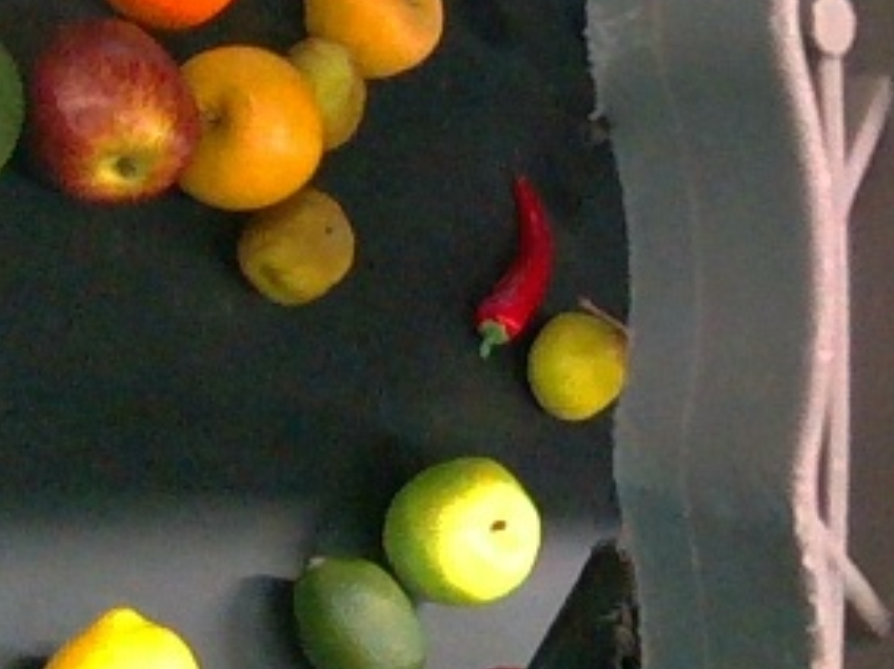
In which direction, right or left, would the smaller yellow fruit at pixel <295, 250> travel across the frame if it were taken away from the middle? left
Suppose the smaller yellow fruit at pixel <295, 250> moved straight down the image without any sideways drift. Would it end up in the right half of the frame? no
